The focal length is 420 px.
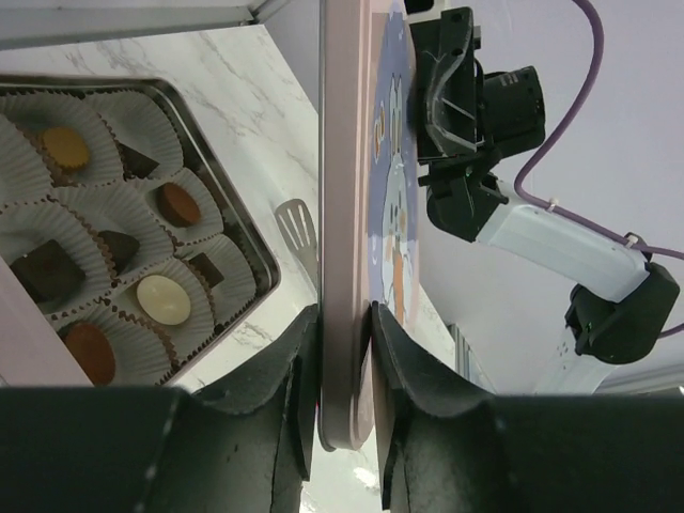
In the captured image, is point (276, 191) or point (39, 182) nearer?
point (39, 182)

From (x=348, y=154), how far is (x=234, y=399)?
0.075m

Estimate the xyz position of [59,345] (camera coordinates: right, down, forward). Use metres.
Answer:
(-0.127, 0.038, 0.182)

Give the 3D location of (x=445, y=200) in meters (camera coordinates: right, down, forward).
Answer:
(0.091, -0.055, 0.395)

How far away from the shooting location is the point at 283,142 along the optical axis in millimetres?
565

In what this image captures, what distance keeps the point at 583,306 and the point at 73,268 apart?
50.6cm

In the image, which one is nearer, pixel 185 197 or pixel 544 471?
pixel 544 471

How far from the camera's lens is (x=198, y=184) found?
341 mm

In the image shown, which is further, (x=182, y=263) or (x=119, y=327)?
(x=182, y=263)

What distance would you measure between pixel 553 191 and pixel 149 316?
700 mm

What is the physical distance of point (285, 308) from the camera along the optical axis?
1.416ft

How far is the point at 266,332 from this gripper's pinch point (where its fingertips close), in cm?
26.0

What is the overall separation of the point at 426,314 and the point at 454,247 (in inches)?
5.87

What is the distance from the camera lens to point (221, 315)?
305 mm

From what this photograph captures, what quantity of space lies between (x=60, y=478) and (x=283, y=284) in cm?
41.4

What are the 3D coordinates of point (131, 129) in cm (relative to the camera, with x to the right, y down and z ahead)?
(-15.9, -9.5, 30.6)

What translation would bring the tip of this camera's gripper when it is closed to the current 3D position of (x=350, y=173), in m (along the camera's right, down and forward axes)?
(0.002, -0.043, -0.030)

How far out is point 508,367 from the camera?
0.989m

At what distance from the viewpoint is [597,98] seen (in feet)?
2.131

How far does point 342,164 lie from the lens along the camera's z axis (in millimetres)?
119

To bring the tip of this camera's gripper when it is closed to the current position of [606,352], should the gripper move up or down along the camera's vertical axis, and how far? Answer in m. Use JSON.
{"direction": "down", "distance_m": 0.088}

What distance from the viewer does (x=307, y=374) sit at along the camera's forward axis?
0.098 meters

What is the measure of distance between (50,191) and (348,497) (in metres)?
0.361

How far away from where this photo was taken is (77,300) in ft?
0.742

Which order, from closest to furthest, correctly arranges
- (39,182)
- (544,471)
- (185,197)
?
(544,471) < (39,182) < (185,197)

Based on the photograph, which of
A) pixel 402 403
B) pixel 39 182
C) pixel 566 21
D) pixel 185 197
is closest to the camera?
pixel 402 403

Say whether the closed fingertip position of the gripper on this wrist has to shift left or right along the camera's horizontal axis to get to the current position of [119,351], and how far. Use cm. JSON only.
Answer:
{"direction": "left", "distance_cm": 13.3}
